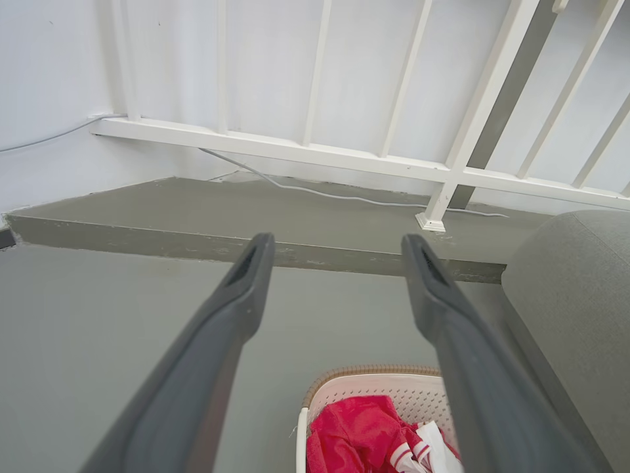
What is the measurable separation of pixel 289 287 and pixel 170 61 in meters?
0.562

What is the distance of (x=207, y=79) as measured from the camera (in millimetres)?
770

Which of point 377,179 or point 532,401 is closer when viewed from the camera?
point 532,401

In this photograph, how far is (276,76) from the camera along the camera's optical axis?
2.585 feet

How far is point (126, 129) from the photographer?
674 mm

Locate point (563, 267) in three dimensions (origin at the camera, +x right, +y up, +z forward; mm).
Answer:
(428, -54, 531)

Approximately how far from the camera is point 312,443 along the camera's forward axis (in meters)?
0.407

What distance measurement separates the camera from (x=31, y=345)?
20.64 inches

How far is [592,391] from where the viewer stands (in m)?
0.450

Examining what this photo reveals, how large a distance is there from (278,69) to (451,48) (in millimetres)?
462

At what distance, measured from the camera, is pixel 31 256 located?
664 millimetres

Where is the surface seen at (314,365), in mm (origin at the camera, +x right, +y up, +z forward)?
(-1, -230, 579)

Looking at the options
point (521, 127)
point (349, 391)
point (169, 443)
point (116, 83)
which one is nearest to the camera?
point (169, 443)

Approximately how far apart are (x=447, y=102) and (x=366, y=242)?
500 millimetres

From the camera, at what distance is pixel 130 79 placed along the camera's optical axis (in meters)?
0.629

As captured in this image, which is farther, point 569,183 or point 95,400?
point 569,183

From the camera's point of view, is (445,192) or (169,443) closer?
(169,443)

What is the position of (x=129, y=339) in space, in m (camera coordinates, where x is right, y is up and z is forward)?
(-0.320, -0.177, 0.563)

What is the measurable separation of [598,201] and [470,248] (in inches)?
15.71

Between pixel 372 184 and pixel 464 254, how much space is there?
354 mm

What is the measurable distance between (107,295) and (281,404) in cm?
39.3

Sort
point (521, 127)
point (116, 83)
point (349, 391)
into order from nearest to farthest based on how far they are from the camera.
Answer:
point (349, 391) → point (116, 83) → point (521, 127)

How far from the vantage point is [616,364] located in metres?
0.420
